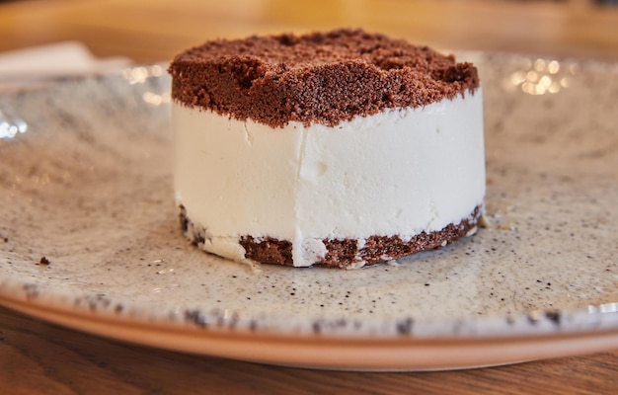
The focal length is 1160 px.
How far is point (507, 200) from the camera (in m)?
0.351
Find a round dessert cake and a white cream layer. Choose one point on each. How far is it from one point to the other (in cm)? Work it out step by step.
Round dessert cake: pixel (326, 148), depth ≈ 29.0 cm
White cream layer: pixel (329, 177), depth ≈ 29.3 cm
Difference in the image plane ≈ 0.7 cm
Depth difference = 29.3 − 29.0 = 0.3 cm
Distance = √(difference in the image plane² + depth difference²) = √(0.7² + 0.3²) = 0.8 cm
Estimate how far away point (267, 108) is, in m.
0.290
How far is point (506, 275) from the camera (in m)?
0.296
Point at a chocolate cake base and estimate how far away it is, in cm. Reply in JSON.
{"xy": [343, 248], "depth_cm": 29.9}
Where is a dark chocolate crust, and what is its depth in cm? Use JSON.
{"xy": [316, 77], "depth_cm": 28.6}
